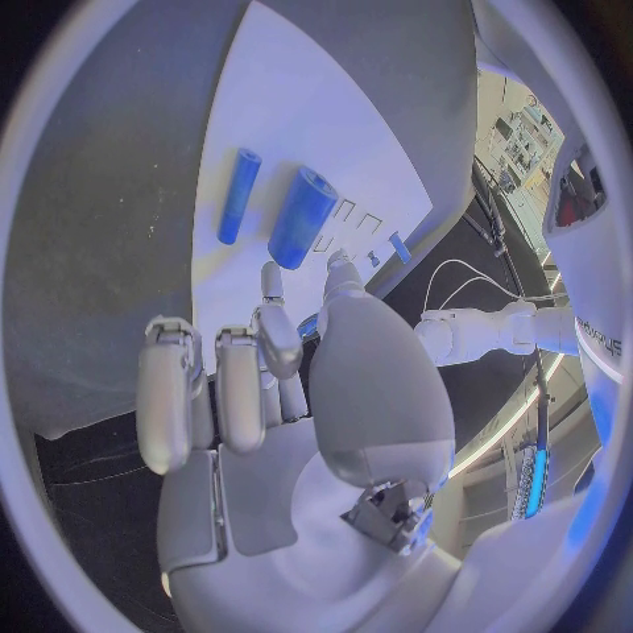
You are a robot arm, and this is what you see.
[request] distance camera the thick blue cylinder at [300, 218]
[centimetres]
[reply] 11.4
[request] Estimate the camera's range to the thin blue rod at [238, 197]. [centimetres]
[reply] 8.9
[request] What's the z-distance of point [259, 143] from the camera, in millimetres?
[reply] 84
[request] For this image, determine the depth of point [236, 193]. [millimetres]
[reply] 87
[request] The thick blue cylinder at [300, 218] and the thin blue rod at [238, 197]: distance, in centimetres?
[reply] 4.3
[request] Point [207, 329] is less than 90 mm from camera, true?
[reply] no
